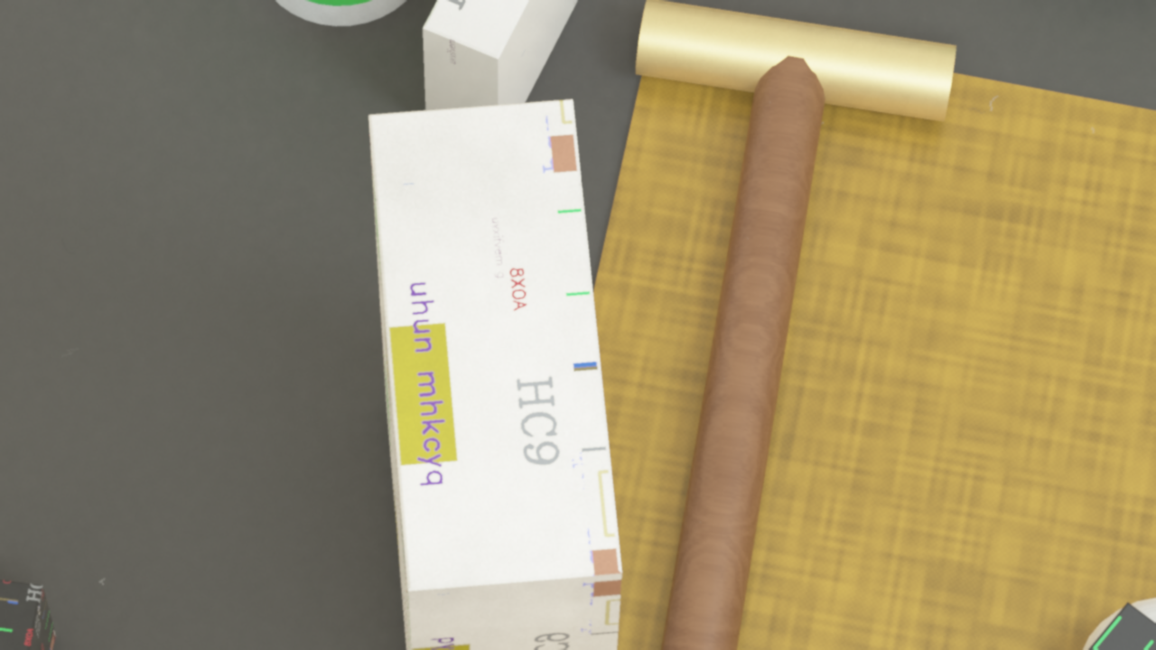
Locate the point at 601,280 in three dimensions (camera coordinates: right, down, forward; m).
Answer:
(0.008, -0.016, 1.557)

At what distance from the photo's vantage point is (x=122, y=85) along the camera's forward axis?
1588mm

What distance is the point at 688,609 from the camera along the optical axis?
1.481 m

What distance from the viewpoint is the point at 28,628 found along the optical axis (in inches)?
57.17

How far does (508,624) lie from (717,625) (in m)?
0.184

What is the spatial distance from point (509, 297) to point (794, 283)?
247 millimetres

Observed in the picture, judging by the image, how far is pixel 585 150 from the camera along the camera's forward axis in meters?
1.580

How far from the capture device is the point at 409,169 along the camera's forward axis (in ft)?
4.360

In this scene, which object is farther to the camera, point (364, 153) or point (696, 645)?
point (364, 153)

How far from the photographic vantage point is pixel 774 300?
1.529 m

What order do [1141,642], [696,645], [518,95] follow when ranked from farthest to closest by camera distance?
[518,95]
[696,645]
[1141,642]

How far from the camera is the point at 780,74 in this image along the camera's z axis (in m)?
1.563

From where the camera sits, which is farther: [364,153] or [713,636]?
[364,153]

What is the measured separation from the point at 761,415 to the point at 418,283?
231 millimetres

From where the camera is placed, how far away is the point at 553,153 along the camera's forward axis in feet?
4.369

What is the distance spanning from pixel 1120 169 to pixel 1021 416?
0.102 m

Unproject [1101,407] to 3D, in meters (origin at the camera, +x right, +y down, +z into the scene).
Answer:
(0.180, 0.028, 1.540)

